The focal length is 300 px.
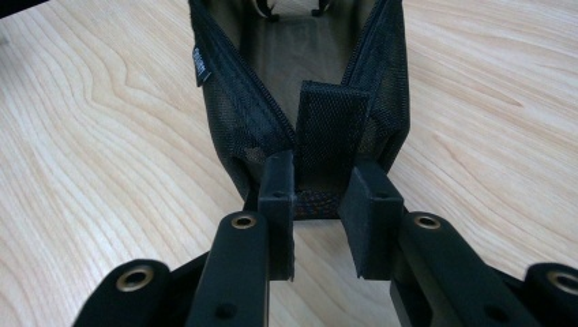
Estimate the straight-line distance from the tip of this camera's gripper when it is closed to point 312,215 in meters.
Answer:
0.029

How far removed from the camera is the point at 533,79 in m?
0.195

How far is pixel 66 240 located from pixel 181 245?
0.062 metres

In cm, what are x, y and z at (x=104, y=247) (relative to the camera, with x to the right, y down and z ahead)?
(-9.2, 4.2, 14.7)

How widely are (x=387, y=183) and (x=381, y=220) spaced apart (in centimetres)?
1.1

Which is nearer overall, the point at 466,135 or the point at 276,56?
the point at 466,135

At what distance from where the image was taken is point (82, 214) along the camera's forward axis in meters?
0.159

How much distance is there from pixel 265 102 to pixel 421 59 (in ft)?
0.561

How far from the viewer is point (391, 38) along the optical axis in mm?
96

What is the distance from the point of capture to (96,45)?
25.7 cm

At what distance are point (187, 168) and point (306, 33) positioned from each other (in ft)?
0.491

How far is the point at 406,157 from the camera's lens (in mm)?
166

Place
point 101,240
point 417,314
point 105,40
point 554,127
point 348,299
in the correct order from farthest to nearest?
point 105,40 > point 554,127 > point 101,240 > point 348,299 > point 417,314

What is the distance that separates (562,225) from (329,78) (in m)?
0.151

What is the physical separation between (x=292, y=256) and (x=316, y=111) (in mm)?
39

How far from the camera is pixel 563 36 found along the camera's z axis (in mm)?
219

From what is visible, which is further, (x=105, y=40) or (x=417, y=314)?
(x=105, y=40)

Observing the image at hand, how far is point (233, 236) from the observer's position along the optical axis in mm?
66

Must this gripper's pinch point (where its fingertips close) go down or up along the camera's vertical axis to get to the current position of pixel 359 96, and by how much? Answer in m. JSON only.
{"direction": "up", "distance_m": 0.024}

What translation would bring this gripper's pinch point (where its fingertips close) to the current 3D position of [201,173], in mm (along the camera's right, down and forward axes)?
(-59, -1, 57)

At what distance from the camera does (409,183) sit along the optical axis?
0.156 metres

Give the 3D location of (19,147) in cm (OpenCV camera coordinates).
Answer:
(-17.5, -1.0, 19.1)

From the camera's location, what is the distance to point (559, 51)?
20.9 centimetres

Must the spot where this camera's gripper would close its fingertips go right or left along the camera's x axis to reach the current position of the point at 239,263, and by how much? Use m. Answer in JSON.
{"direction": "left", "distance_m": 0.019}

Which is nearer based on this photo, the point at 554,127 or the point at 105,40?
the point at 554,127

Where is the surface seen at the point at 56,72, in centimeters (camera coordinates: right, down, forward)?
(-18.7, -7.3, 23.7)

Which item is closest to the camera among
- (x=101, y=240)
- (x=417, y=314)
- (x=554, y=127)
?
(x=417, y=314)
